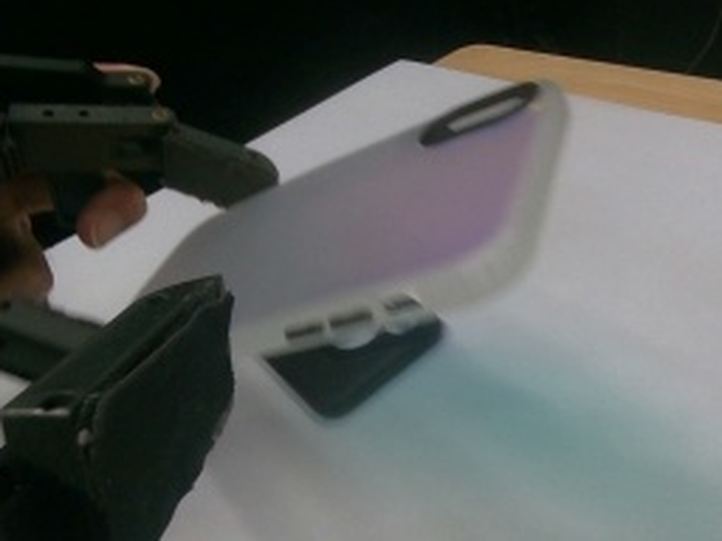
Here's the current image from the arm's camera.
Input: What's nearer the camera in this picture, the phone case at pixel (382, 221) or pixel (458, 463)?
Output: phone case at pixel (382, 221)
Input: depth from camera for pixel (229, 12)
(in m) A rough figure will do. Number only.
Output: 1.13
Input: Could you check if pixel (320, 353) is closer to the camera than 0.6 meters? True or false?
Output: True
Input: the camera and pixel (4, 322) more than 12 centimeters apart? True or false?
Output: True
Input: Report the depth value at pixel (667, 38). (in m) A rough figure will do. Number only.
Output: 1.37
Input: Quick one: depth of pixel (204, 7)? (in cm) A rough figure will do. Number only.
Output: 110
